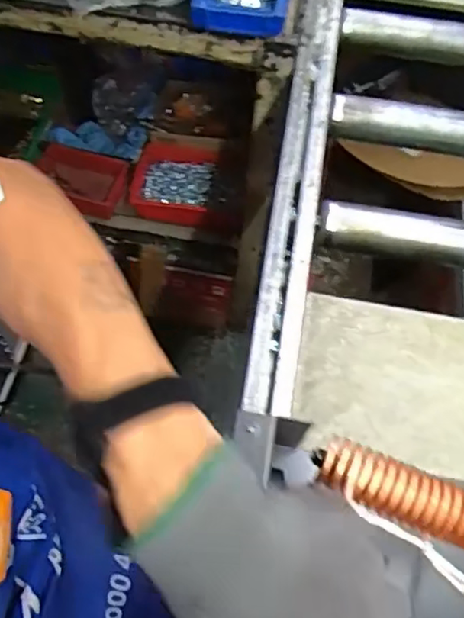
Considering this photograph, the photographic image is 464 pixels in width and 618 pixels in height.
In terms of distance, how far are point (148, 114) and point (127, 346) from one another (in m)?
0.772

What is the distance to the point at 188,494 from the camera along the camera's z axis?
269 mm

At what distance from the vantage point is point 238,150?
0.990 meters

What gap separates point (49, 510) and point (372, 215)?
0.409 meters

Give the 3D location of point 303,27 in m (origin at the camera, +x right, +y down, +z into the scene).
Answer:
(0.082, -0.326, 0.677)

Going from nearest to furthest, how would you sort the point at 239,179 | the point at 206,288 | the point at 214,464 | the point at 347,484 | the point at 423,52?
1. the point at 214,464
2. the point at 347,484
3. the point at 423,52
4. the point at 239,179
5. the point at 206,288

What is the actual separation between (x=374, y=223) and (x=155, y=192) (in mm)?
512

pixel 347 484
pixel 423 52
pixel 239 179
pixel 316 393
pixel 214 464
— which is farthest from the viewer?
pixel 239 179

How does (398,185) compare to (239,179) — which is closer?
(398,185)

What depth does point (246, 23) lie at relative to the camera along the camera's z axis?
2.051ft

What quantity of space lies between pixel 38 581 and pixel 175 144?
725 millimetres

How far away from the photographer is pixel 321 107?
2.058 feet

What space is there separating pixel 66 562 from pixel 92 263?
0.944 ft

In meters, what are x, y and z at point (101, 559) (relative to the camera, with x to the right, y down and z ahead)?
(-0.109, 0.207, 0.502)

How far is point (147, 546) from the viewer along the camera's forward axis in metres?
0.268

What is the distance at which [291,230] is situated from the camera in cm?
57.5

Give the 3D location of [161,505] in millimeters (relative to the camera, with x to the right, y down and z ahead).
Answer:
(-31, 86, 268)

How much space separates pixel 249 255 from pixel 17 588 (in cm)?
67.4

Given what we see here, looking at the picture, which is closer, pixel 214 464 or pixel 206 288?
pixel 214 464

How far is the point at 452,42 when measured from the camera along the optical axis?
718mm

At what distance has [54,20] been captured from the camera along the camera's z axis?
65.6cm

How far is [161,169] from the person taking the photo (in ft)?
3.379
